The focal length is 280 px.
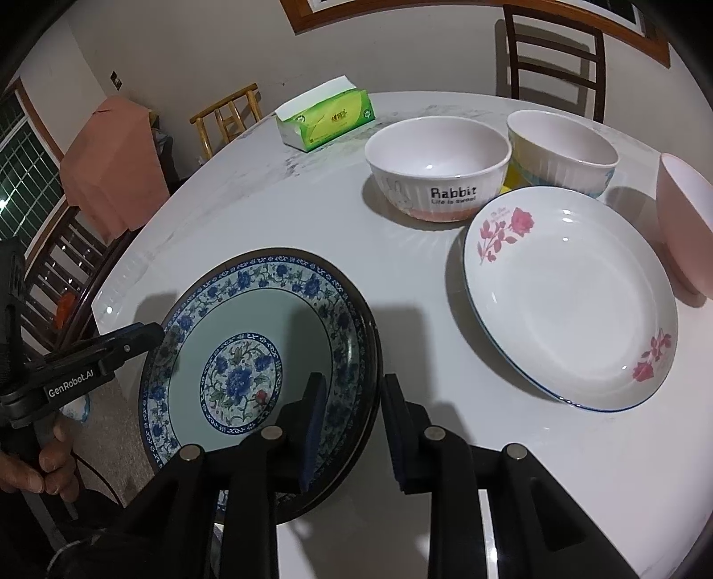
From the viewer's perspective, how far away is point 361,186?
0.267 m

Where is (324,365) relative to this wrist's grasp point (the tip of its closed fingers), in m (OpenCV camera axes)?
(-0.017, -0.002, 0.031)

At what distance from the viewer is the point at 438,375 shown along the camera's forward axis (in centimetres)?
15.0

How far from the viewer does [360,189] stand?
266 millimetres

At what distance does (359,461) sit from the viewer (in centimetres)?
13.5

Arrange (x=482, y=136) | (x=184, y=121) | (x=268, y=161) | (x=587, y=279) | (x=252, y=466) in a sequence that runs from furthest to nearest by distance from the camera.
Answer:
(x=184, y=121)
(x=268, y=161)
(x=482, y=136)
(x=587, y=279)
(x=252, y=466)

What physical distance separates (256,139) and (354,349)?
1.862 feet

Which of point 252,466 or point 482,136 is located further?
point 482,136

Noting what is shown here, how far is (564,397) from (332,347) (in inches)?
5.15

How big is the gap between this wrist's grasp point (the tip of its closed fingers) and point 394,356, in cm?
4.3

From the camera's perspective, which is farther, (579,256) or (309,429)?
(579,256)

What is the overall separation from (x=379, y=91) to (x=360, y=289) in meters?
1.130

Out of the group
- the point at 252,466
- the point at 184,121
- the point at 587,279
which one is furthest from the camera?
the point at 184,121

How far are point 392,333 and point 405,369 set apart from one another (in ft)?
0.082

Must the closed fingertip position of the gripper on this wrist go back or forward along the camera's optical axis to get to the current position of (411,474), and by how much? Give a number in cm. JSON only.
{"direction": "back", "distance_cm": 6.4}

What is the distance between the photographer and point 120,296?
335 millimetres

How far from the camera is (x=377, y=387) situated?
133 millimetres

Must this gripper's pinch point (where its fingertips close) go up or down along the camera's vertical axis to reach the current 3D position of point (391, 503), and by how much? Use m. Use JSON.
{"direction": "down", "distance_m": 0.068}

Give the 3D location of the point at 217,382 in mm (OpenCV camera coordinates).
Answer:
(-97, 54, 177)

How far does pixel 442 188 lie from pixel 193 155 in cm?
235.2

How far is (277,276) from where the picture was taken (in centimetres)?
20.0

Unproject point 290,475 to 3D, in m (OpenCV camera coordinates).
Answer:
(-0.017, 0.046, 0.064)

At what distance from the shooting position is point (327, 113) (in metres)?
0.324

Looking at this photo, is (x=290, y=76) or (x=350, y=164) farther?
(x=290, y=76)

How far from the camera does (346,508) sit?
0.122m

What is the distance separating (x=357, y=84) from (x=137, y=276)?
1.116m

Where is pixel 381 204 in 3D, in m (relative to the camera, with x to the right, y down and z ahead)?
(0.027, -0.097, 0.243)
